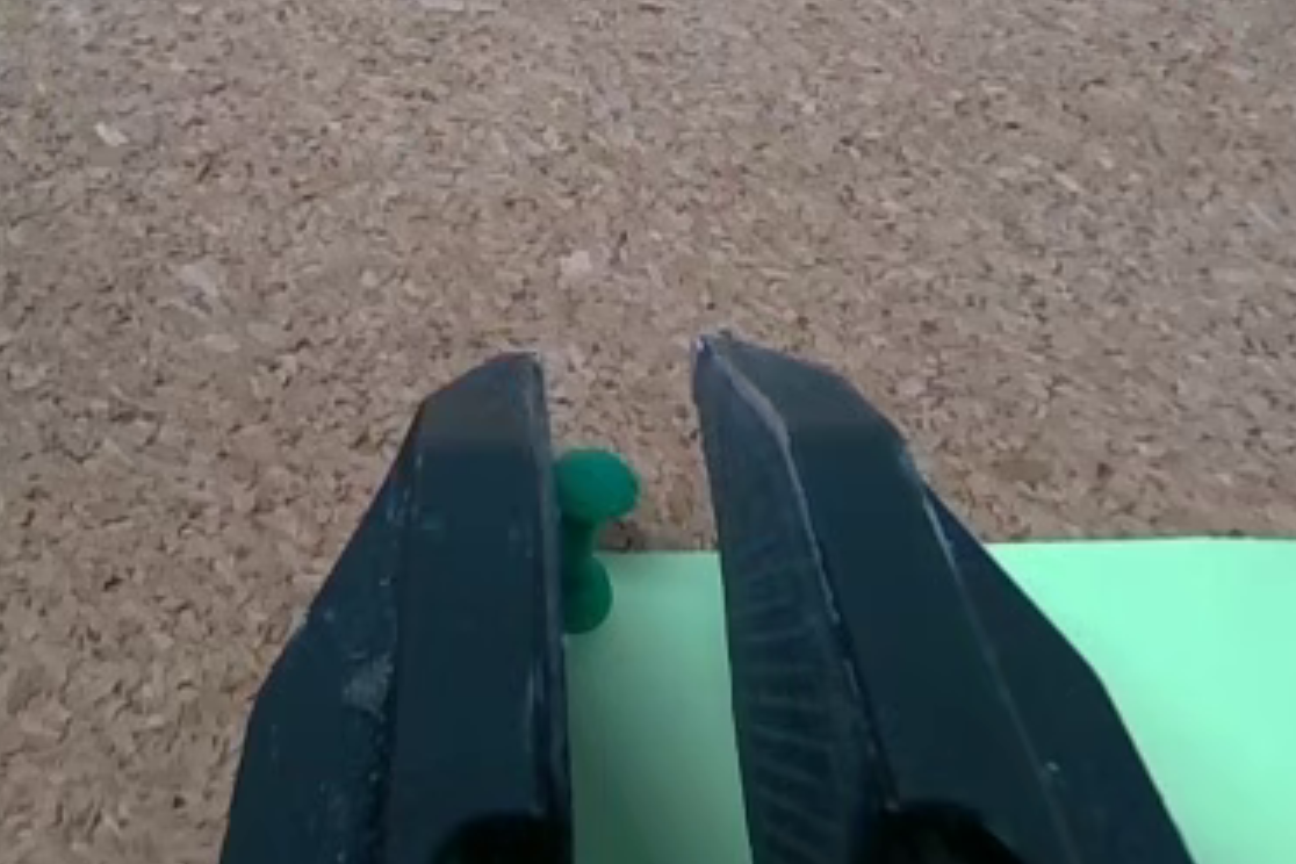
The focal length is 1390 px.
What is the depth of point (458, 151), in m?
0.143
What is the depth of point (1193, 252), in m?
0.130
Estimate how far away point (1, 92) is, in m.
0.153
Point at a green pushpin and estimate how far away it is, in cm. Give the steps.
Position in the image: (590, 524)
Edge pixels: (597, 447), (597, 628)
Size in pixels = 628 − 447 = 181 px
Actual size ≈ 1.5 cm
Depth = focal length × actual size ÷ size in pixels = 1390 × 1.5 ÷ 181 = 11.5 cm
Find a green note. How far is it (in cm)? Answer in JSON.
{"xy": [1294, 757], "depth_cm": 9.6}
